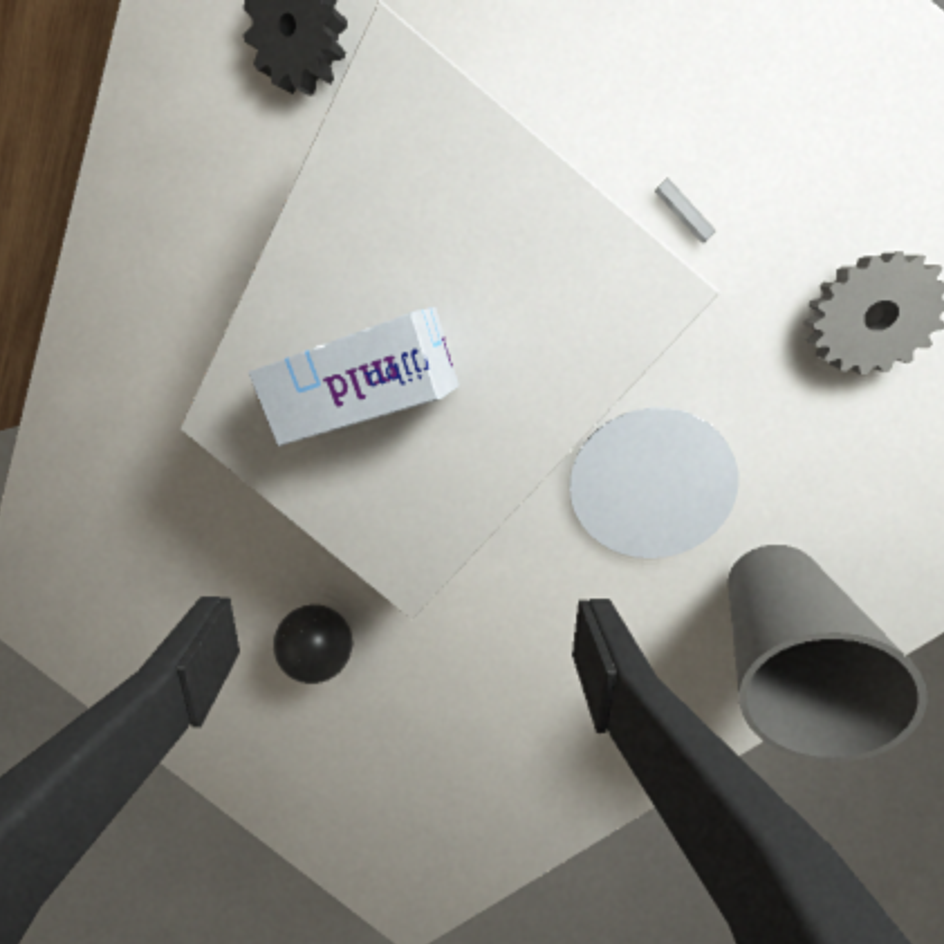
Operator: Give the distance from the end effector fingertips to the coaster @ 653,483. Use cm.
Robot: 25.3 centimetres
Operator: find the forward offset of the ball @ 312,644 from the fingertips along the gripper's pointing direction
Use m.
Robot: 0.220 metres
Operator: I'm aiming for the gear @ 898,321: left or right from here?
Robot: Right
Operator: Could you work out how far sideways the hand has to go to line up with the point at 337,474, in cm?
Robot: Left 4.5 centimetres
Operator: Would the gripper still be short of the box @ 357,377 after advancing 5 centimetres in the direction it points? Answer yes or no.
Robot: Yes
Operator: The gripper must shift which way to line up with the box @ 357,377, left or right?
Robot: Left
